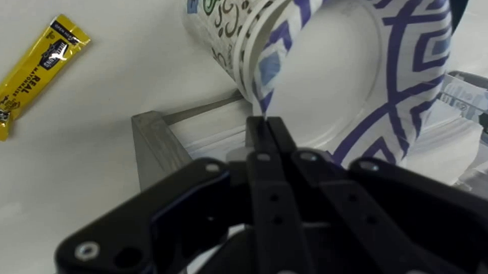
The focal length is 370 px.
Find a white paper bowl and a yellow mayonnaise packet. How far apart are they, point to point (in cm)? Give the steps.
White paper bowl: pixel (339, 57), depth ~ 23.3 cm
Yellow mayonnaise packet: pixel (30, 77), depth ~ 27.8 cm
Difference in the image plane ~ 21.5 cm
Depth difference = 27.8 - 23.3 = 4.5 cm
Straight-line distance = sqrt(difference in the image plane**2 + depth difference**2) = sqrt(21.5**2 + 4.5**2) = 22.0 cm
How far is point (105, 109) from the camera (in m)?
0.324
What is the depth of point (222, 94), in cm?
37.6
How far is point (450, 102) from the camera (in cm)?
53.9
